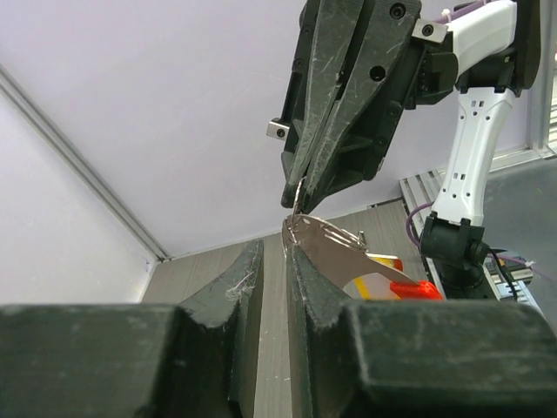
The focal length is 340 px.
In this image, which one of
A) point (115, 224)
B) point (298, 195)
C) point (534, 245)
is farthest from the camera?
point (115, 224)

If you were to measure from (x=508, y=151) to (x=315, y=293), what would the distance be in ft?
2.749

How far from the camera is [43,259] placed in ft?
2.326

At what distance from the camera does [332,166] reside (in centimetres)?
16.7

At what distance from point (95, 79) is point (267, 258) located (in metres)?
0.543

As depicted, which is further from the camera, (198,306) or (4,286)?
(4,286)

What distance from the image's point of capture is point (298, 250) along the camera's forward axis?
5.15 inches

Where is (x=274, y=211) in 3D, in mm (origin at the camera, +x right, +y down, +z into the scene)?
(-11, 1, 908)

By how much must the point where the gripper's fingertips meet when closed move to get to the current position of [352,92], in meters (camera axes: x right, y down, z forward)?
(0.038, -0.074, 0.015)

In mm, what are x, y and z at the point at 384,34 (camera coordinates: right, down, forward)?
(52, -87, 167)

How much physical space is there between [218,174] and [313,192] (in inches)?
28.37

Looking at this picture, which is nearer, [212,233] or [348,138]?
[348,138]

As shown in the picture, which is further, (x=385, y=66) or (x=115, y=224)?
(x=115, y=224)

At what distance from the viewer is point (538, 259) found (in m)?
0.553

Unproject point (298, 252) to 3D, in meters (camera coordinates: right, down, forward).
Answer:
(0.007, 0.016, 0.128)

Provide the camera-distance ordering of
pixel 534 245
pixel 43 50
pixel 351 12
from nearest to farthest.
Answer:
pixel 351 12
pixel 534 245
pixel 43 50

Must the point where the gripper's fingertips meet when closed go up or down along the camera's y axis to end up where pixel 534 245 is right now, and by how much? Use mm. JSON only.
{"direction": "down", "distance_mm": 42}

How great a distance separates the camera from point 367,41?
16.8 centimetres

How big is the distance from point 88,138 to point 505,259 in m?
0.904

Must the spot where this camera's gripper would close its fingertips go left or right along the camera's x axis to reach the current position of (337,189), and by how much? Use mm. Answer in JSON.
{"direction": "right", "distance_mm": 35}

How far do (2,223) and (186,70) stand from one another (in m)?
0.467

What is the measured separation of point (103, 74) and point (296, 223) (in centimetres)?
72.4

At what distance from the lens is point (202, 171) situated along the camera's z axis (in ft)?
2.766

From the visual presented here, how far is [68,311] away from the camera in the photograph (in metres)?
0.034

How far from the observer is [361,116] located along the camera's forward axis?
0.638ft

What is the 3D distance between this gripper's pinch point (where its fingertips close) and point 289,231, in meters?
0.013

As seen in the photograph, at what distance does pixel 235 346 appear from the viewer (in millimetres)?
61
